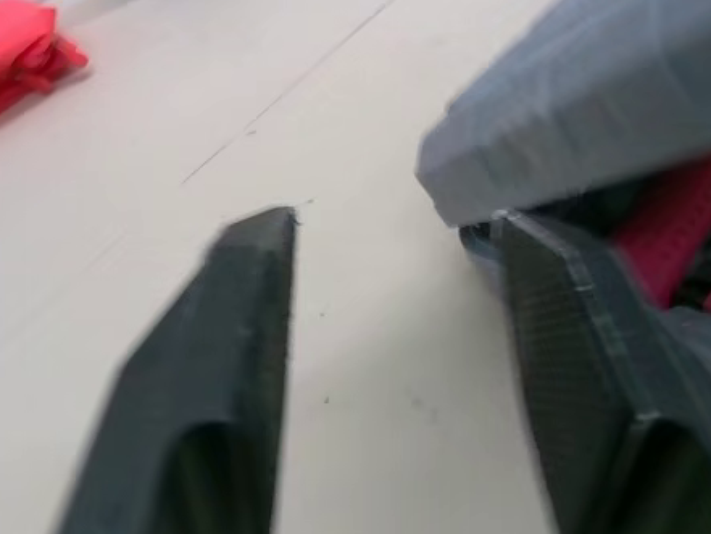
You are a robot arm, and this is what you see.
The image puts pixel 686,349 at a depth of 6.1 centimetres.
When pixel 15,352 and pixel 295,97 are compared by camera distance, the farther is pixel 295,97.
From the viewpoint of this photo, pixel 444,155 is 11.3 centimetres away.
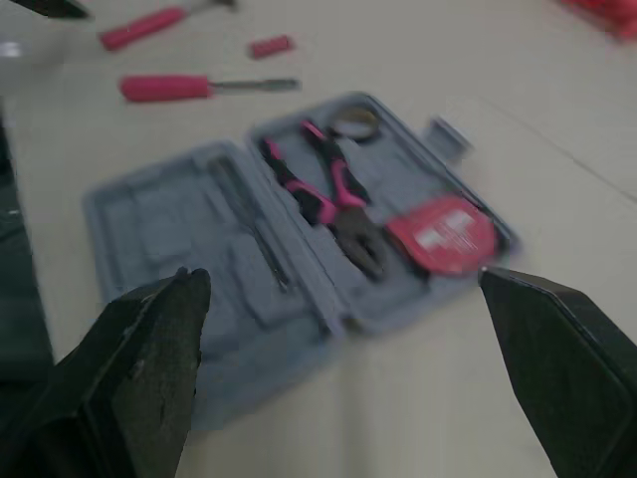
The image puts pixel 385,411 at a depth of 20.2 centimetres.
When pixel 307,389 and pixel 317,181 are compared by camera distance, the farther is pixel 317,181.
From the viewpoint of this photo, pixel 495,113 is 33.8 centimetres away.
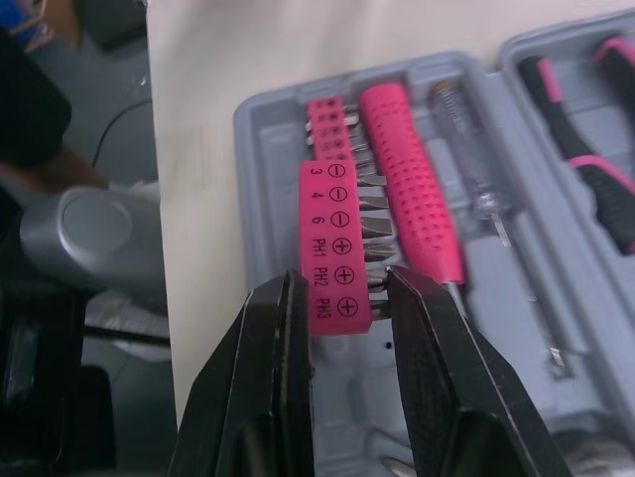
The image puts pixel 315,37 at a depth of 23.0 centimetres.
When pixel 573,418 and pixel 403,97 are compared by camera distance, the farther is pixel 403,97.
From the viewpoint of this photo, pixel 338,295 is 9.5 centimetres away.
